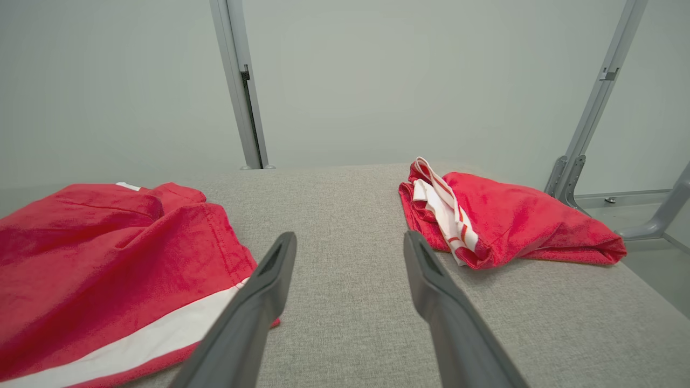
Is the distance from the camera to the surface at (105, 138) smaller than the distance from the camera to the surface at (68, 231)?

no

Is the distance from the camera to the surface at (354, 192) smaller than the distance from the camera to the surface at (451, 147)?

yes

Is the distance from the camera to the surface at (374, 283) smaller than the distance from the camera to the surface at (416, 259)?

no

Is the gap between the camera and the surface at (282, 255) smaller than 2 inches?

no

